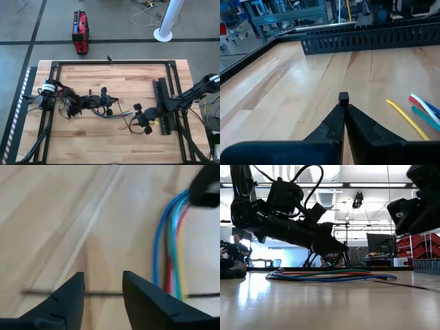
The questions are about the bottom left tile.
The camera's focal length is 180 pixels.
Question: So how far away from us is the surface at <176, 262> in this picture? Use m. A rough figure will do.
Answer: Roughly 0.22 metres.

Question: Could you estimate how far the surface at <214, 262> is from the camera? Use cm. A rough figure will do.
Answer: Roughly 24 centimetres.

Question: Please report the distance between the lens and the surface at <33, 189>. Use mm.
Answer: Roughly 236 millimetres.

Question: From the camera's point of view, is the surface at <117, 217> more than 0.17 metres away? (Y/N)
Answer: Y.

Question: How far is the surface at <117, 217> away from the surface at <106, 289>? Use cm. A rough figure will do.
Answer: Roughly 10 centimetres.

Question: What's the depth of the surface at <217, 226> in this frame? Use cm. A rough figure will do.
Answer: Roughly 27 centimetres.

